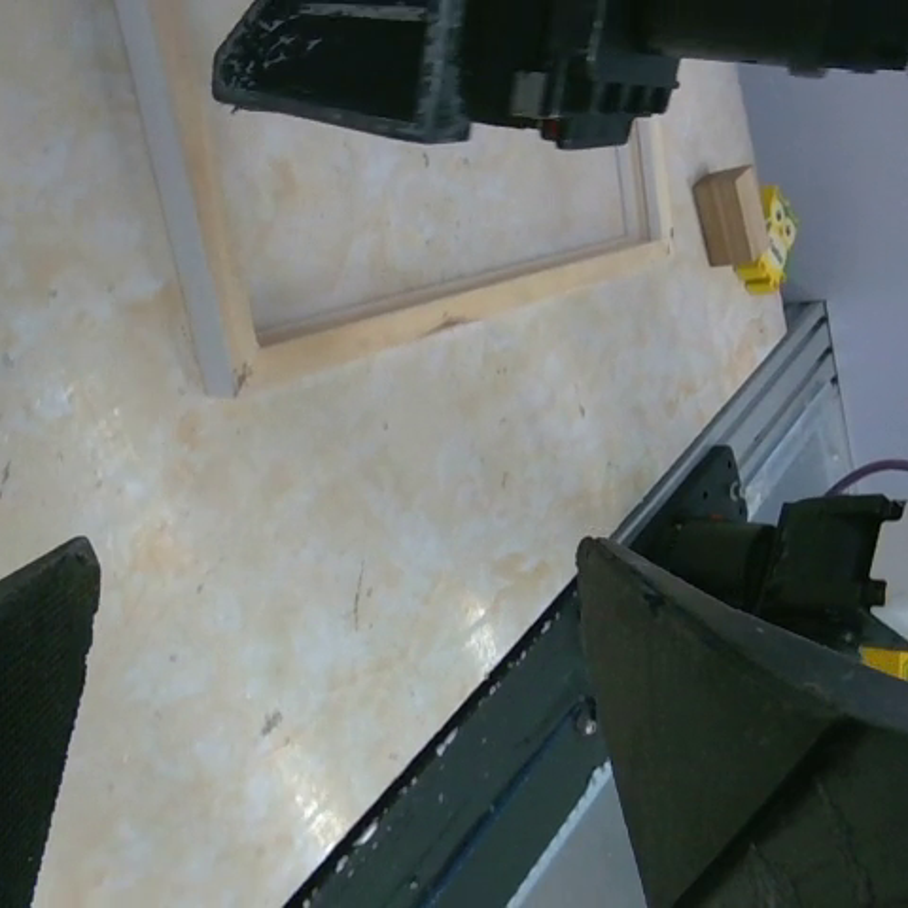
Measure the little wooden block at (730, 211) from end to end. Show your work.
True size ≈ 6.7 cm
Opposite edges: (721, 170), (744, 266)
Size in the image = sqrt((744 - 721)^2 + (266 - 170)^2) = 99 px
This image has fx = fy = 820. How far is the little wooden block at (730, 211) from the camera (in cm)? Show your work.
Depth = focal length * true size / size in the image = 820 * 6.7 / 99 = 55.5 cm
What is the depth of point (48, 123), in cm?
27.9
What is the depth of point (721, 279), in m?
0.59
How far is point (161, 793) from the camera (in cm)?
32.2
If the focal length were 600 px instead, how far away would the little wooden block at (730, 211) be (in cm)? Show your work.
Depth = focal length * true size / size in the image = 600 * 6.7 / 99 = 40.6 cm
